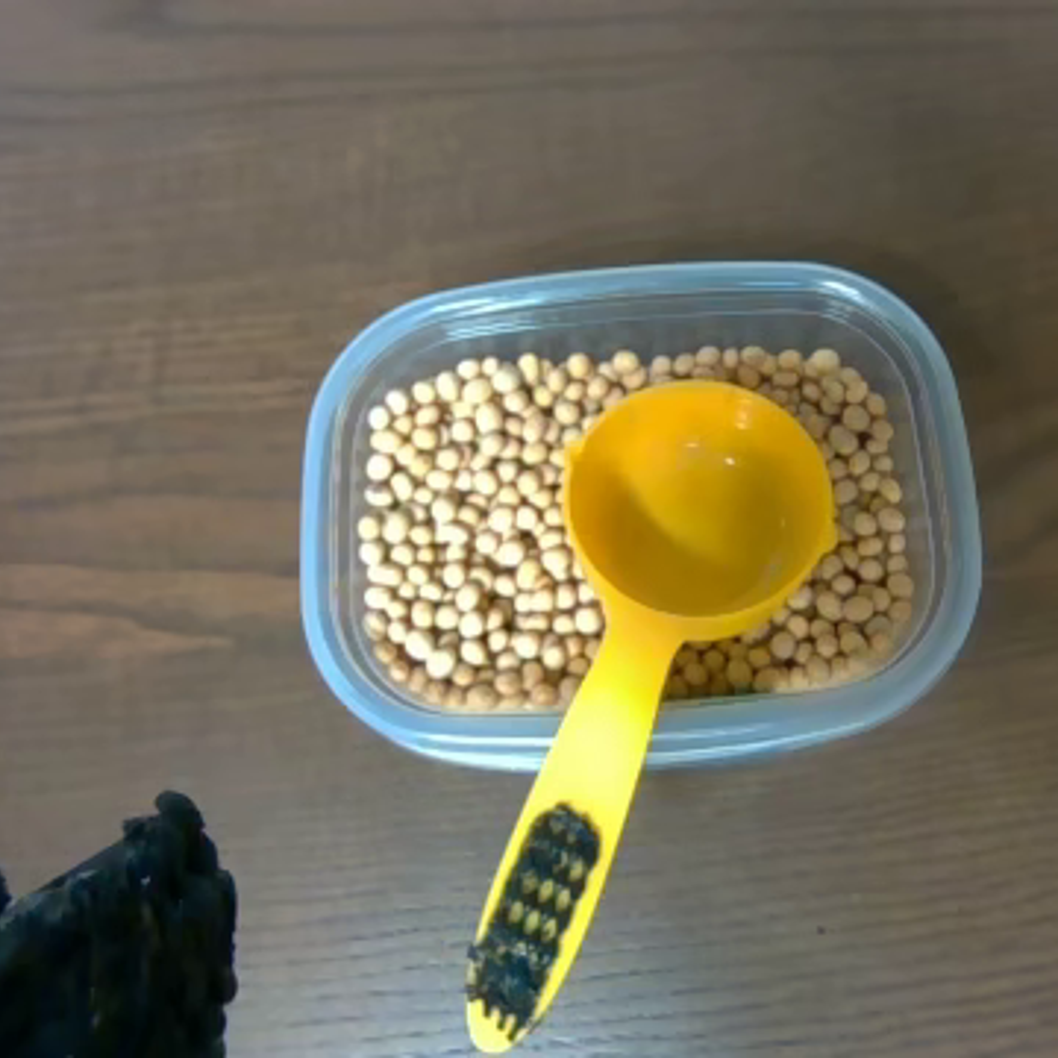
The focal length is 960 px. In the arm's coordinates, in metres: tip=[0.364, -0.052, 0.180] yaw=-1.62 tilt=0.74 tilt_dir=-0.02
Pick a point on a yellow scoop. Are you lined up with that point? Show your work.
Yellow scoop: at (697, 486)
Where the gripper would land if it went straight down: (688, 844)
Error right in the image ≈ 0.003 m
Error up in the image ≈ 0.087 m
Image right, in the arm's axes = (cos(yaw), sin(yaw)) = (cos(-1.62), sin(-1.62)) = (-0.049, -0.999)
Image up, in the arm's axes = (-sin(yaw), cos(yaw)) = (0.999, -0.049)
Move = error right · image right + error up · image up = 0.003 · (-0.049, -0.999) + 0.087 · (0.999, -0.049) = (0.087, -0.007) m
New position = tip + move = (0.364, -0.052) + (0.087, -0.007) = (0.451, -0.059) m
Length of the move = √(0.087² + (-0.007)²) = 0.087 m
Lined up (within 0.02 m)? 0.087 ≥ 0.02, so no
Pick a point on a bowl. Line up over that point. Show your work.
Bowl: at (659, 310)
Where the gripper would land if it went straight down: (688, 844)
Error right in the image ≈ -0.006 m
Error up in the image ≈ 0.131 m
Image right, in the arm's axes = (cos(yaw), sin(yaw)) = (cos(-1.62), sin(-1.62)) = (-0.049, -0.999)
Image up, in the arm's axes = (-sin(yaw), cos(yaw)) = (0.999, -0.049)
Move = error right · image right + error up · image up = -0.006 · (-0.049, -0.999) + 0.131 · (0.999, -0.049) = (0.131, 0.000) m
New position = tip + move = (0.364, -0.052) + (0.131, 0.000) = (0.495, -0.052) m
Length of the move = √(0.131² + 0.000²) = 0.131 m
Lined up to begin with (within 0.02 m)? 0.131 ≥ 0.02, so no
